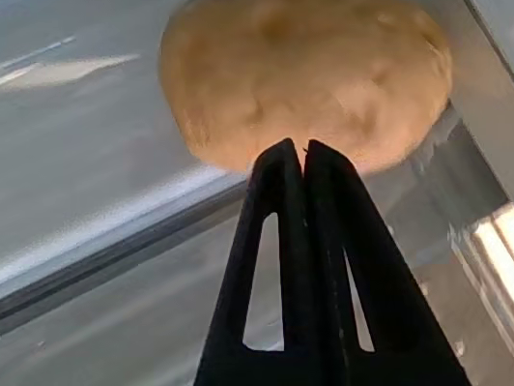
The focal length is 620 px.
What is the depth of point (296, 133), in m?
0.163
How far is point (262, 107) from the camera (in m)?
0.161
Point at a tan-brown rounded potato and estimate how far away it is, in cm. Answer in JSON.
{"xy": [321, 85], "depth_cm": 16.1}
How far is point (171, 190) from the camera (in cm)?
22.0
